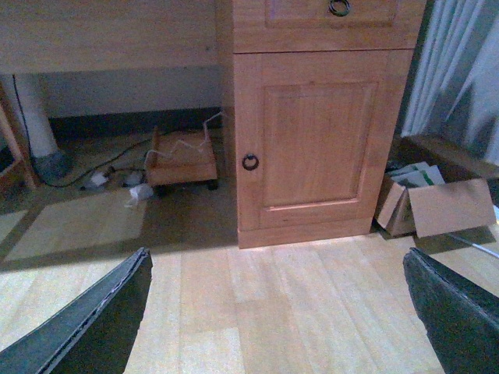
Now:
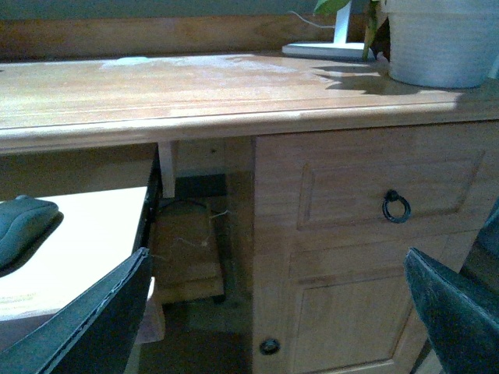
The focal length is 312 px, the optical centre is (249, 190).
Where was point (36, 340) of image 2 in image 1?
on the gripper
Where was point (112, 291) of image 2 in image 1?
on the gripper
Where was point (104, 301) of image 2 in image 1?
on the gripper
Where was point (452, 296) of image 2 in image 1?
on the gripper
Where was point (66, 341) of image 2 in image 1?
on the gripper
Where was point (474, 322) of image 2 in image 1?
on the gripper
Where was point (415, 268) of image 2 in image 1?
on the gripper
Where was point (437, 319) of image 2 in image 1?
on the gripper
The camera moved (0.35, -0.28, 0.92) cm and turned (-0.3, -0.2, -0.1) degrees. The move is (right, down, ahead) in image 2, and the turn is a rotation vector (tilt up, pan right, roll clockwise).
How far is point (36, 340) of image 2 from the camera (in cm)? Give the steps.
Match in image 1: it moves with the camera, so can't triangulate
Depth by eye ≈ 6.3 cm
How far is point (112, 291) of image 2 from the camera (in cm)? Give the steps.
Match in image 1: it moves with the camera, so can't triangulate
Depth by eye ≈ 7.8 cm
